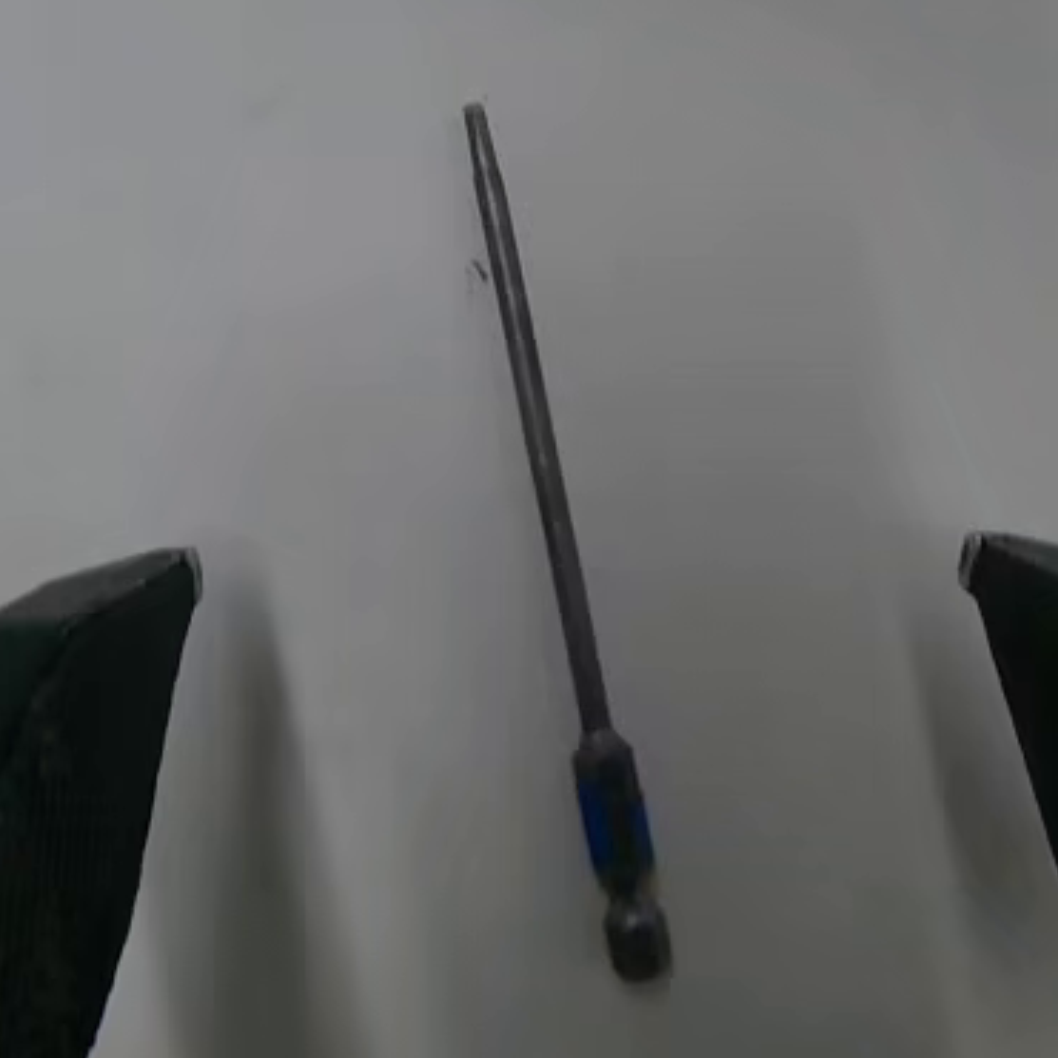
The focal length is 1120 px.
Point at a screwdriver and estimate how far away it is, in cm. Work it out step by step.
Pixel: (611, 802)
Edge pixels: (471, 104), (647, 979)
Size in the image = sqrt((647 - 471)^2 + (979 - 104)^2) = 893 px
Real size ≈ 9.6 cm
Depth = focal length * real size / size in the image = 1120 * 9.6 / 893 = 12.0 cm
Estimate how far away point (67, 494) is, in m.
0.121
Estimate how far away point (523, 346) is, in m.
0.123
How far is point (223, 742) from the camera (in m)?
0.118
